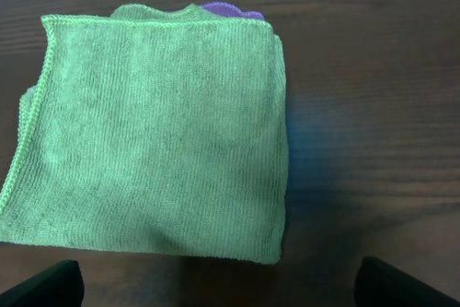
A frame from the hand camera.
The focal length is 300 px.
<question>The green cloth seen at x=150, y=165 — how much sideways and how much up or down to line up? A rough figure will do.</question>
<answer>Roughly 3 cm to the left and 0 cm up.</answer>
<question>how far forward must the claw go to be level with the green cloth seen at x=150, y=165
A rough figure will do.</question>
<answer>The green cloth seen at x=150, y=165 is 7 cm ahead.</answer>
